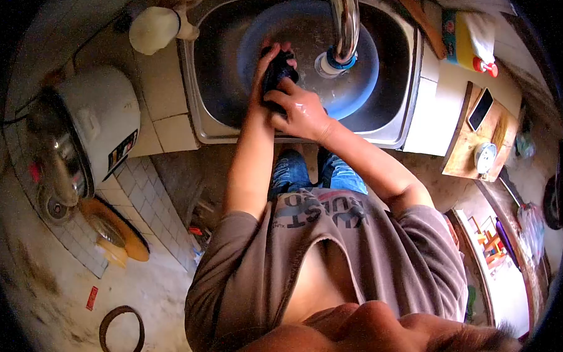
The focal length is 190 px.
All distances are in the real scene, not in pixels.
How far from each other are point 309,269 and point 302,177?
0.525 m

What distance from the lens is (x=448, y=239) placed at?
7.03 inches

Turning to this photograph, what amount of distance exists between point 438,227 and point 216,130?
1.592 feet

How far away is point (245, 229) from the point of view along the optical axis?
0.894 ft

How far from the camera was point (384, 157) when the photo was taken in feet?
1.047

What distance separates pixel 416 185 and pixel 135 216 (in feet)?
3.179

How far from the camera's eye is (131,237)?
0.727 m

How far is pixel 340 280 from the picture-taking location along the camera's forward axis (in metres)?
0.218

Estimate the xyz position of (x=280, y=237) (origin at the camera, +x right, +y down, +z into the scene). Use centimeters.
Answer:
(-0.1, 8.8, 26.3)

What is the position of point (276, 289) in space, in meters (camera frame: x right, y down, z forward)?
(-0.005, 0.133, 0.198)

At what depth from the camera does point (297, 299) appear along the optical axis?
19.9cm

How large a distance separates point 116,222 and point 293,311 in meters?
0.957

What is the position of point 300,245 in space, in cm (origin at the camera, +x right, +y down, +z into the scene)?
(2.7, 9.6, 25.5)

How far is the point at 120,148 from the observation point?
31.8cm

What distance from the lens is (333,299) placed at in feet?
0.635

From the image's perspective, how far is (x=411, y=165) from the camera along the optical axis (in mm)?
1202
